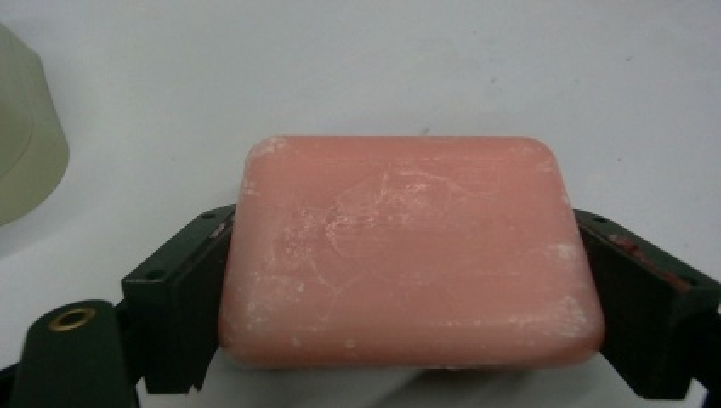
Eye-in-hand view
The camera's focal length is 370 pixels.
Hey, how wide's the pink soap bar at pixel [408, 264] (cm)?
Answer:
4.8
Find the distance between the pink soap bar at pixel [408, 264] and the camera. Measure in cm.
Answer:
7.0
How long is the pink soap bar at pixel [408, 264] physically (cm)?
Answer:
7.1
